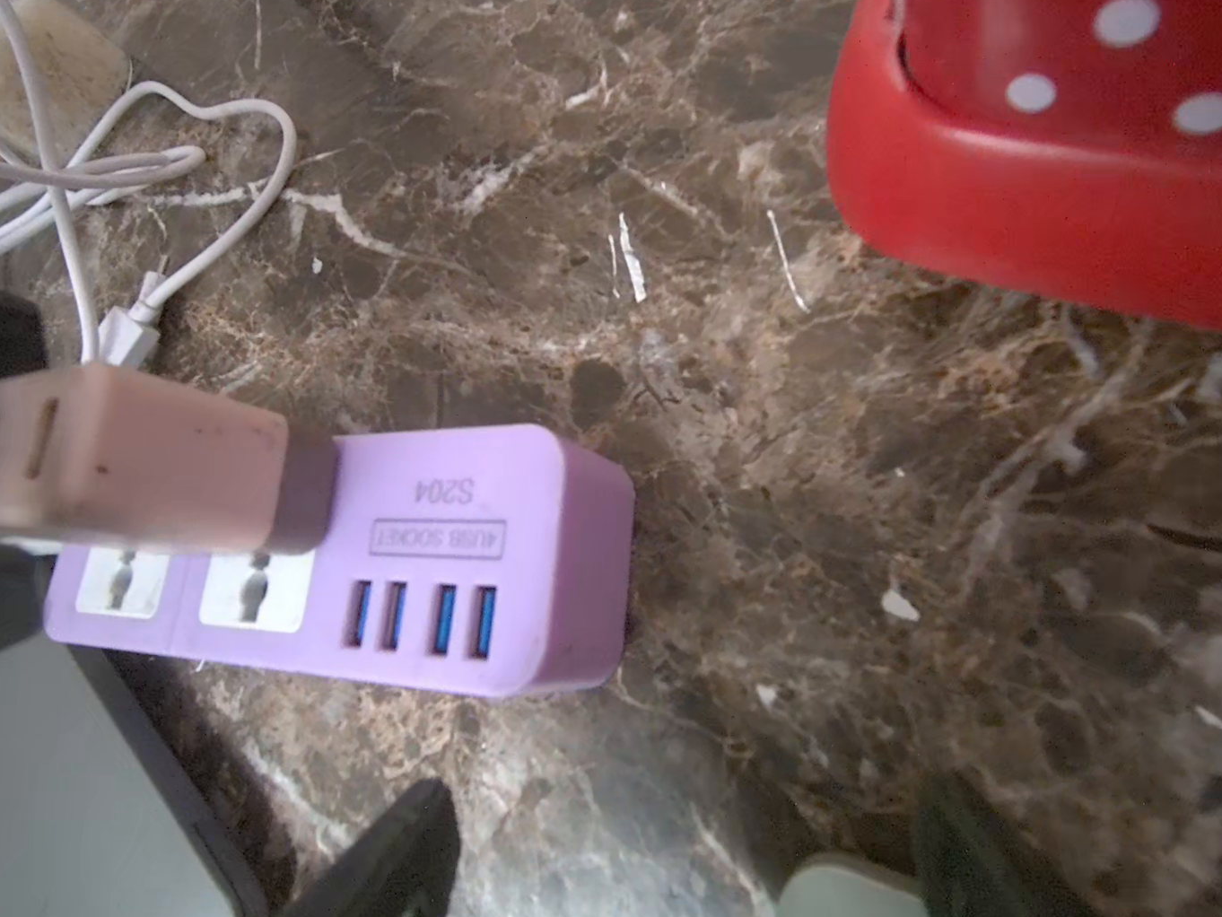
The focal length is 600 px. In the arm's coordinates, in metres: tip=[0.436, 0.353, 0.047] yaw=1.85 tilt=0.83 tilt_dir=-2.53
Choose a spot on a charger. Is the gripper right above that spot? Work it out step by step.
Charger: at (125, 470)
Spot straight below the gripper: (737, 778)
Offset right in the picture ≈ -0.083 m
Offset up in the picture ≈ 0.048 m
Picture right, in the arm's axes = (cos(yaw), sin(yaw)) = (cos(1.85), sin(1.85)) = (-0.276, 0.961)
Picture up, in the arm's axes = (-sin(yaw), cos(yaw)) = (-0.961, -0.276)
Move = offset right * picture right + offset up * picture up = -0.083 * (-0.276, 0.961) + 0.048 * (-0.961, -0.276) = (-0.023, -0.093) m
Target = tip + move = (0.436, 0.353) + (-0.023, -0.093) = (0.413, 0.260) m
Distance to move = sqrt((-0.023)^2 + (-0.093)^2) = 0.096 m
Lined up (within 0.02 m)? 0.096 >= 0.02, so no
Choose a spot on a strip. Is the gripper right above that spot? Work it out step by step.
Strip: at (349, 564)
Spot straight below the gripper: (737, 778)
Offset right in the picture ≈ -0.076 m
Offset up in the picture ≈ 0.039 m
Picture right, in the arm's axes = (cos(yaw), sin(yaw)) = (cos(1.85), sin(1.85)) = (-0.276, 0.961)
Picture up, in the arm's axes = (-sin(yaw), cos(yaw)) = (-0.961, -0.276)
Move = offset right * picture right + offset up * picture up = -0.076 * (-0.276, 0.961) + 0.039 * (-0.961, -0.276) = (-0.017, -0.084) m
Target = tip + move = (0.436, 0.353) + (-0.017, -0.084) = (0.419, 0.269) m
Distance to move = sqrt((-0.017)^2 + (-0.084)^2) = 0.086 m
Lined up (within 0.02 m)? 0.086 >= 0.02, so no
